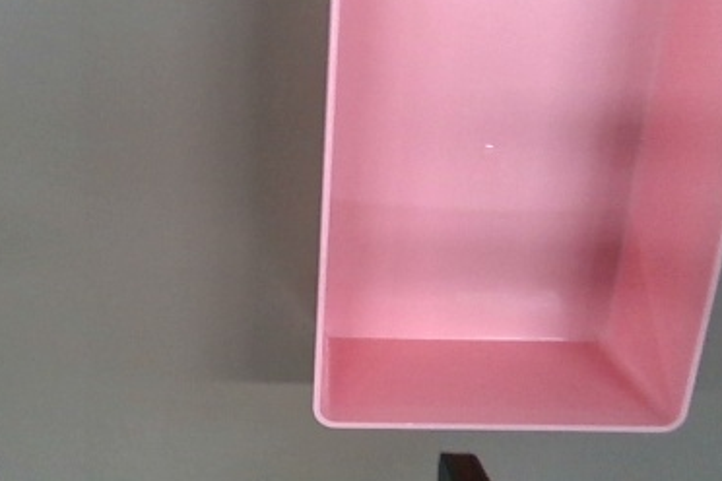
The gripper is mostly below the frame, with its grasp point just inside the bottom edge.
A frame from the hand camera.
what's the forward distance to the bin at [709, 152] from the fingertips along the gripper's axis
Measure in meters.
about 0.294 meters

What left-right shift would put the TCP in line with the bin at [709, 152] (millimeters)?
279 millimeters right

